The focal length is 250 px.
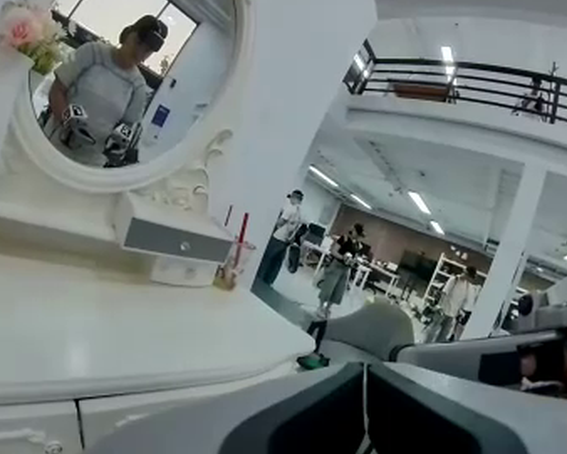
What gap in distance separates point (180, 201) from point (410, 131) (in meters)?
2.89

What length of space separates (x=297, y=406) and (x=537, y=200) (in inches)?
109.45

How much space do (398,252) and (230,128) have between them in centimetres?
419.1

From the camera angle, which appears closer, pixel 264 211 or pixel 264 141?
pixel 264 141

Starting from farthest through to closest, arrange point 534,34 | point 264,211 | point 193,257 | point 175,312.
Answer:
point 534,34 > point 264,211 > point 193,257 > point 175,312

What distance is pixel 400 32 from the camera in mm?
3256

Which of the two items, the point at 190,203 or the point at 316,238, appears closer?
the point at 190,203

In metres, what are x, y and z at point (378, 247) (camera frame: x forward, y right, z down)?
(4.418, 1.719, 0.367)

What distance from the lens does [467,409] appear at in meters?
0.04

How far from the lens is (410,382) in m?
0.07

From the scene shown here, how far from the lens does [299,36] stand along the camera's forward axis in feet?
2.48

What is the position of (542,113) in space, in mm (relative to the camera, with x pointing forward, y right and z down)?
(1746, 2756, -1399)

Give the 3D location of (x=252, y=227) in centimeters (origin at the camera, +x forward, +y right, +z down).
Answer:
(92.4, -10.9, 0.0)

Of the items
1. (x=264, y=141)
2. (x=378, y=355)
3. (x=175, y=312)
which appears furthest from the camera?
(x=378, y=355)

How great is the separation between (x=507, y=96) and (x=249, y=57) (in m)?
3.30

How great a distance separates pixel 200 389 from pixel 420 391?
0.41 metres

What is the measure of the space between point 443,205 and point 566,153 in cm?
222.9

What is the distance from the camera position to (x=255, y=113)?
77.1cm

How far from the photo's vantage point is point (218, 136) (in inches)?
28.13

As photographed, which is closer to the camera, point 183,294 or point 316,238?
point 183,294

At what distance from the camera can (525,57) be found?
1.99m

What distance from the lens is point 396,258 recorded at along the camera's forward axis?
420.6cm

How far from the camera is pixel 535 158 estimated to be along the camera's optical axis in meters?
1.65
